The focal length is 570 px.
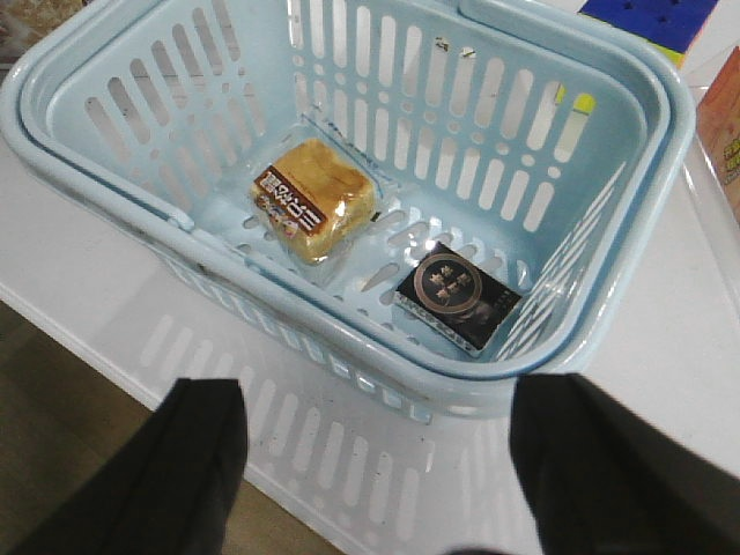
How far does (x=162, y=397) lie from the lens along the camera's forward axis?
1.322 feet

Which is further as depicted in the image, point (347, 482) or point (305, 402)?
point (305, 402)

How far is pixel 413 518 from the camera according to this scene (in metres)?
0.362

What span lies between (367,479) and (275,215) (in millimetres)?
192

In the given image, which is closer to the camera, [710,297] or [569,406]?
[569,406]

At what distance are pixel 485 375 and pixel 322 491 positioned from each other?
0.203 metres

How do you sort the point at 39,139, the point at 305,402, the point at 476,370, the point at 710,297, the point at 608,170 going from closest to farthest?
the point at 476,370
the point at 39,139
the point at 608,170
the point at 305,402
the point at 710,297

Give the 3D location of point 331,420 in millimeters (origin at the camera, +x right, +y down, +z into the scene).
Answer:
(-24, 107, 392)

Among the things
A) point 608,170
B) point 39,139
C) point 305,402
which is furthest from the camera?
point 305,402

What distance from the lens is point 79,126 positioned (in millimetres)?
316

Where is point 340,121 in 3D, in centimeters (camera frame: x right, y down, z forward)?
(-2.1, -11.5, 46.1)

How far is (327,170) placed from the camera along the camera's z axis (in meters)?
0.434

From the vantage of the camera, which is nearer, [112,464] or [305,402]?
[112,464]

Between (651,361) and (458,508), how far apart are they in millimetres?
175

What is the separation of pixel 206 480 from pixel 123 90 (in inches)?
12.72

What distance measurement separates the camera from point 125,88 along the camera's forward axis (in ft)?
1.120

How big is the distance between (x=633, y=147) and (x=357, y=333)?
0.185m

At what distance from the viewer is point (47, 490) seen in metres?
1.108

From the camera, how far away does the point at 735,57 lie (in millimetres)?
452

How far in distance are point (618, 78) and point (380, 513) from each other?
0.293 metres

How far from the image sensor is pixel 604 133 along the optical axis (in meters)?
0.330

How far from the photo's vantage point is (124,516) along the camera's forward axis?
7.6cm

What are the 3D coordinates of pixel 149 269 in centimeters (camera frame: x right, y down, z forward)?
(-17.2, 0.5, 45.3)
